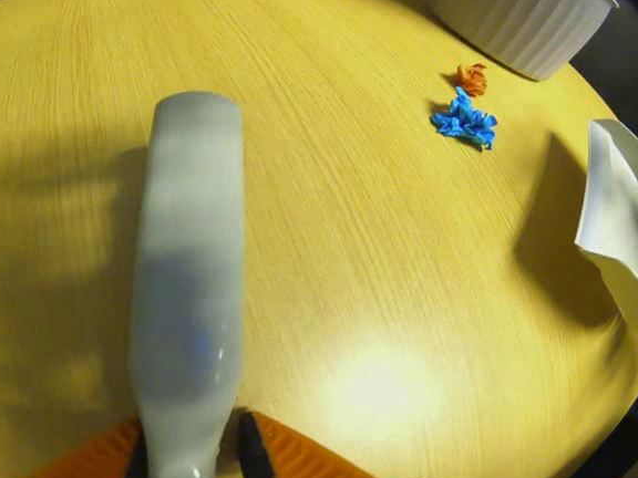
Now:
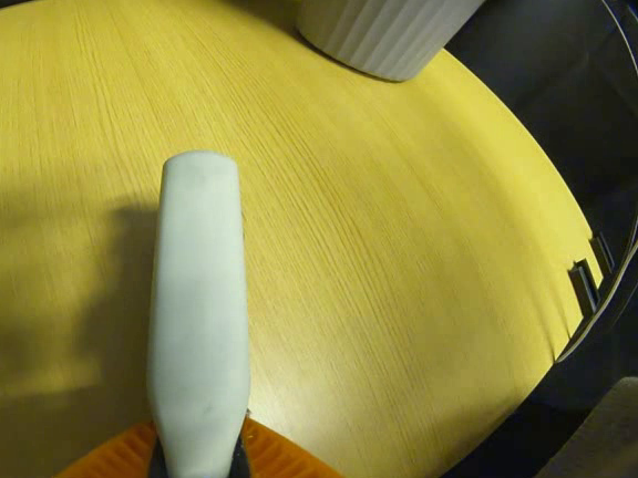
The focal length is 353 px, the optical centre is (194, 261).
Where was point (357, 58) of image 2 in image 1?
[506, 52]
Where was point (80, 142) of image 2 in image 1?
[270, 130]
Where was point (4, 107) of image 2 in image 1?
[144, 79]
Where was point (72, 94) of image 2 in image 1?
[236, 67]
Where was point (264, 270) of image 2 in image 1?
[487, 302]
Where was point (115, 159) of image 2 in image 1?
[323, 158]
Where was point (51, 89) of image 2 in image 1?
[203, 59]
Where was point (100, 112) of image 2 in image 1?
[282, 93]
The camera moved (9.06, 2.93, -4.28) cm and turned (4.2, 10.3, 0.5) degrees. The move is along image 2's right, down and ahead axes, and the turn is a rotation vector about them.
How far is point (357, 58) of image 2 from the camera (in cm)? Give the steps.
Match in image 1: (506, 52)
Lens distortion: too large to triangulate
Depth by eye ≈ 29.9 cm
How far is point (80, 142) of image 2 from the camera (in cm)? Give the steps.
Match in image 1: (270, 130)
Lens distortion: too large to triangulate
Depth by eye ≈ 23.4 cm
